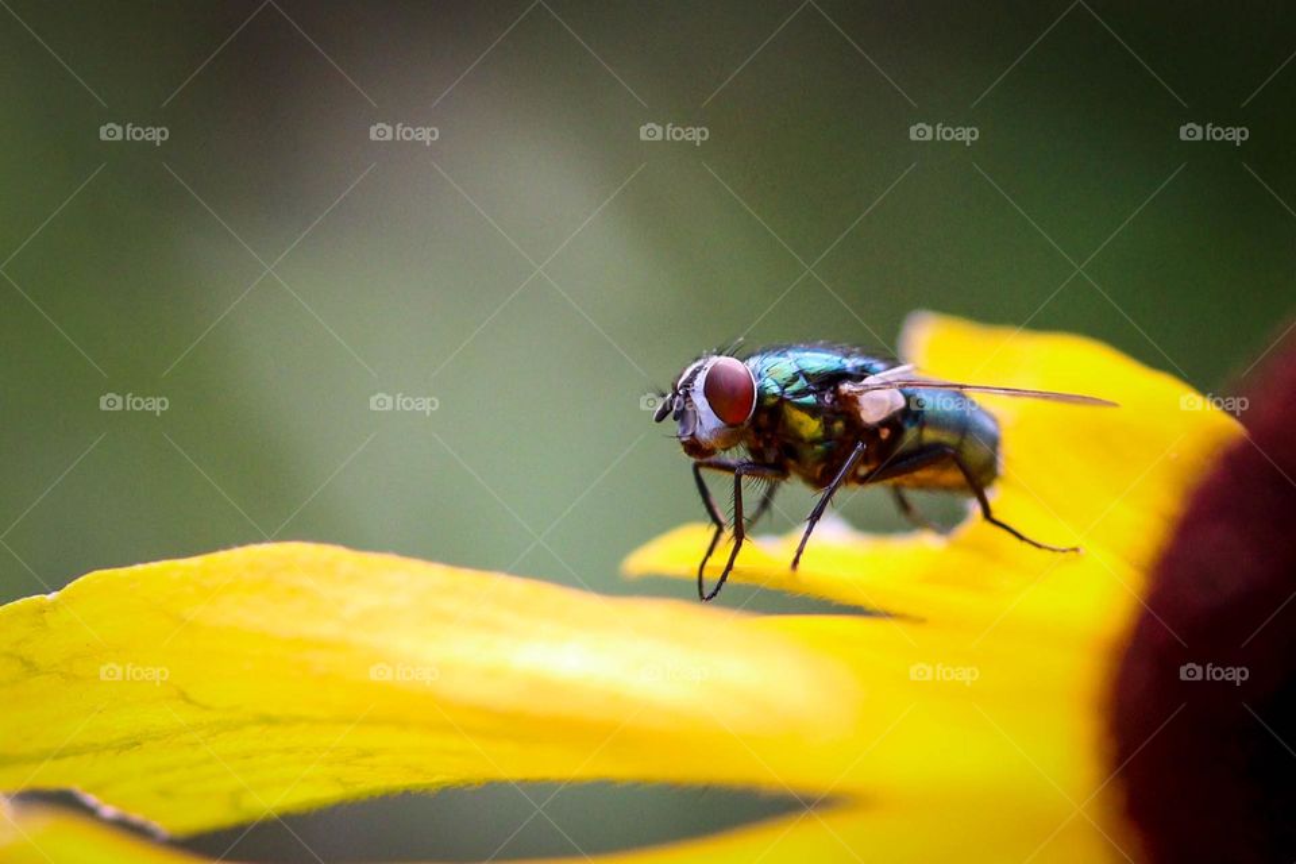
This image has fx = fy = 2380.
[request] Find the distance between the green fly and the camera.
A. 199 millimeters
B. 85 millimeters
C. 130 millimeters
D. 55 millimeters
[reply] D
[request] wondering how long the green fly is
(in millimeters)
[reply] 11 millimeters.
